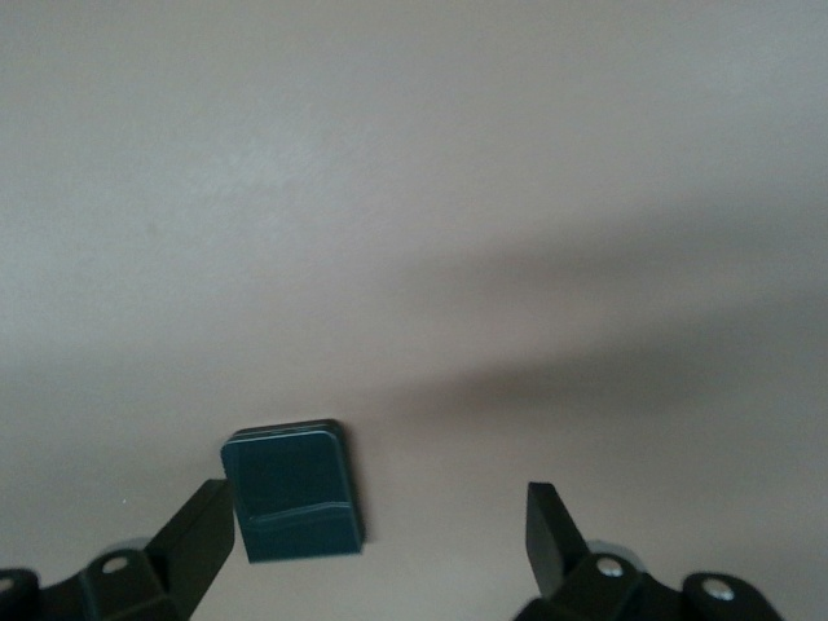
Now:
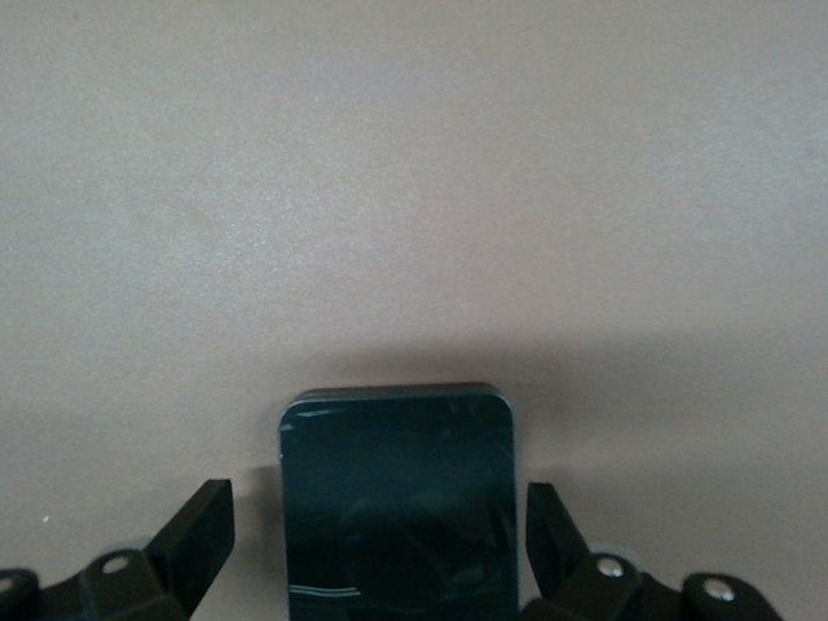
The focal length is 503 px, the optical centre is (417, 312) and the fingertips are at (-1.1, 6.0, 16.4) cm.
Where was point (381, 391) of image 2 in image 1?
[297, 428]
